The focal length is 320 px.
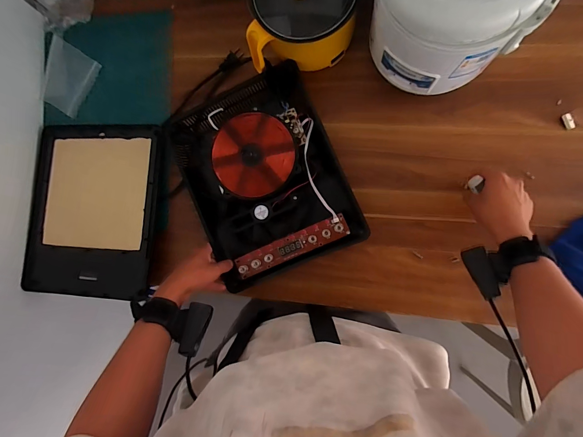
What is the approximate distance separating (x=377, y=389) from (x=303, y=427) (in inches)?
3.23

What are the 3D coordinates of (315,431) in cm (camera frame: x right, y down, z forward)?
(2.0, 18.1, 26.8)

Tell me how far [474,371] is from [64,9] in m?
1.710

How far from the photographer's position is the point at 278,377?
33.5 centimetres

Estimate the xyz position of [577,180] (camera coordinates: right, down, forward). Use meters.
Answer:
(0.497, -0.065, 0.552)

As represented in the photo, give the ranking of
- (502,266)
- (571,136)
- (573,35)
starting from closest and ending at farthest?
(502,266)
(571,136)
(573,35)

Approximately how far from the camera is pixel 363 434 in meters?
0.265

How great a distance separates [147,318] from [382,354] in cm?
30.3

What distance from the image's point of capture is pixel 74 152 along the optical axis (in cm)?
66.6

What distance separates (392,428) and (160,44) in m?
0.764

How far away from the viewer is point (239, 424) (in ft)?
0.887

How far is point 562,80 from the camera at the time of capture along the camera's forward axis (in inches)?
21.39

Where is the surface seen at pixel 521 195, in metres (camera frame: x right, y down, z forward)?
(0.329, -0.033, 0.454)

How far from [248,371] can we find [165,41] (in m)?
0.658

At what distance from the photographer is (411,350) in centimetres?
48.3

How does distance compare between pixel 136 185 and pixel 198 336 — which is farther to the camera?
pixel 136 185

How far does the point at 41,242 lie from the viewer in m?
0.673

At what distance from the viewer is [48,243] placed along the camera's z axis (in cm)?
66.6

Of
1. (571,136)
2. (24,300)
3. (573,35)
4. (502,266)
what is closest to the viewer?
(502,266)

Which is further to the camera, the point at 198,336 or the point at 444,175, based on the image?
the point at 444,175

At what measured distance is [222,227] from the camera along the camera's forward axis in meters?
0.593

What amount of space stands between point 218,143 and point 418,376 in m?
0.492

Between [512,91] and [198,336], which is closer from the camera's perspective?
[198,336]
